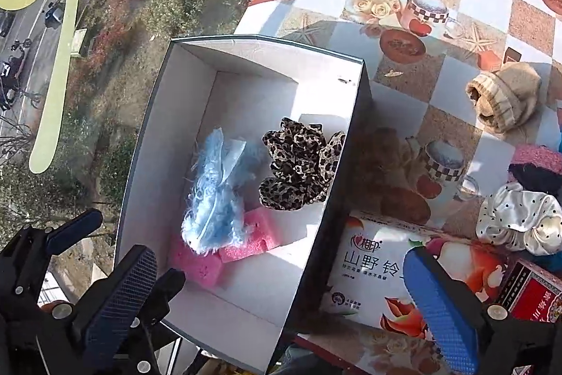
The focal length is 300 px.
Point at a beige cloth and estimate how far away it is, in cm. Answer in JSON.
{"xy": [519, 218], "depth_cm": 18.6}
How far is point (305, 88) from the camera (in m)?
0.327
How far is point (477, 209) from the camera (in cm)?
25.2
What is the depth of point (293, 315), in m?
0.231
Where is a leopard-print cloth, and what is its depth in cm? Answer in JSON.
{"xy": [303, 165], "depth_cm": 28.9}
